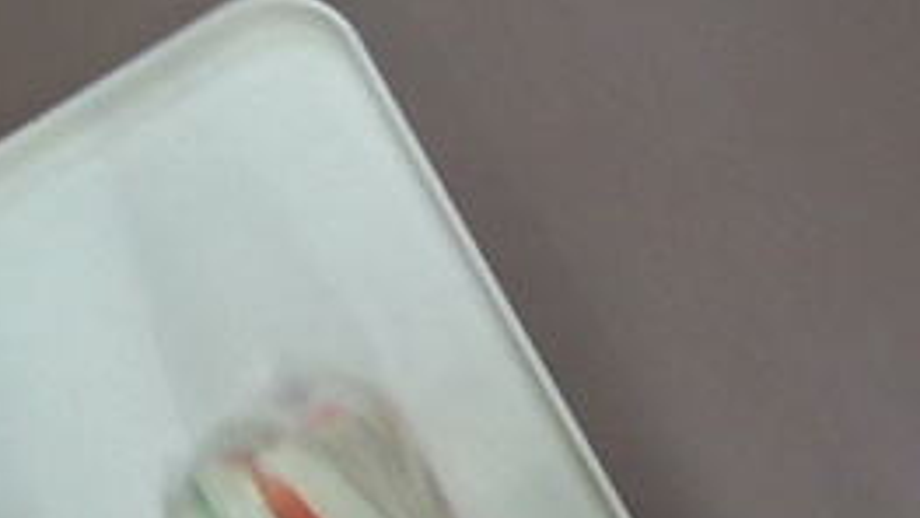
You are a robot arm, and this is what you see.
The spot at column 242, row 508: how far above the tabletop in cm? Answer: Approx. 10 cm
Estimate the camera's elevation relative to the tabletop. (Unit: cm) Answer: Approx. 39 cm
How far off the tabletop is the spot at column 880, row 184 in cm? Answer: Approx. 0 cm
